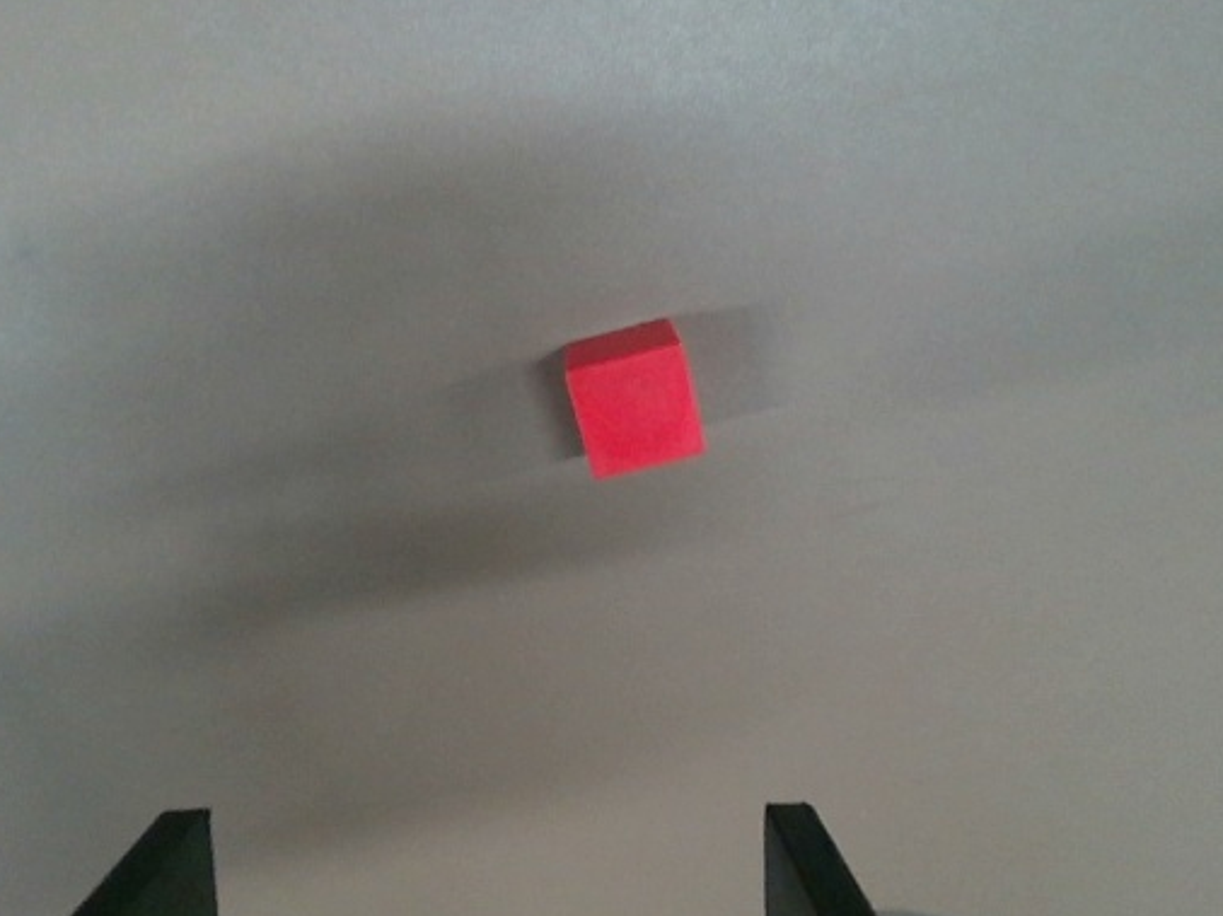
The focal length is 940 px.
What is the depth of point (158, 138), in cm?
28.4
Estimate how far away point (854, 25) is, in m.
0.270
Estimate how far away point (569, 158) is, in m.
0.285
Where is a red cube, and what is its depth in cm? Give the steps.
Position in the image: (629, 378)
Edges: (617, 332), (650, 464)
Size in the image = sqrt((650 - 617)^2 + (464 - 332)^2) = 136 px
Real size ≈ 4.3 cm
Distance = focal length * real size / size in the image = 940 * 4.3 / 136 = 29.7 cm
